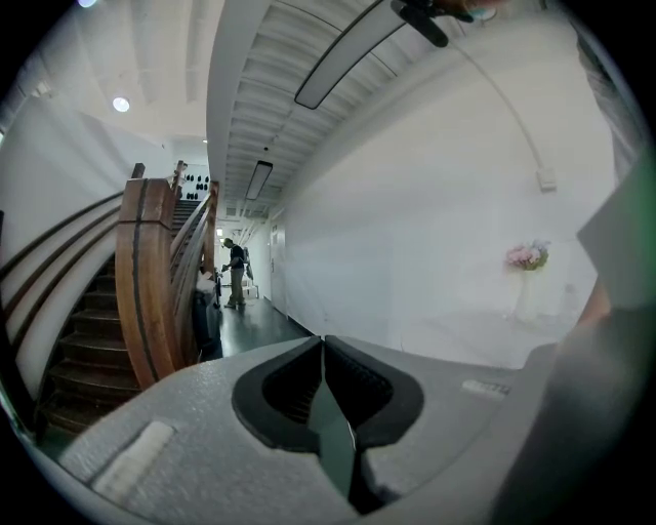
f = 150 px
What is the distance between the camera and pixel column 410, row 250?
Depth: 91.6 centimetres.
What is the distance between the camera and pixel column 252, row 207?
Depth: 367.0 centimetres.
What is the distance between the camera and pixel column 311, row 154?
Depth: 200.9 centimetres.
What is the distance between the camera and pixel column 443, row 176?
Depth: 70.8 centimetres.
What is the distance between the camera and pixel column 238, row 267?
Depth: 344.4 centimetres.
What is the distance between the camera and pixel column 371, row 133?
Depth: 111.2 centimetres.
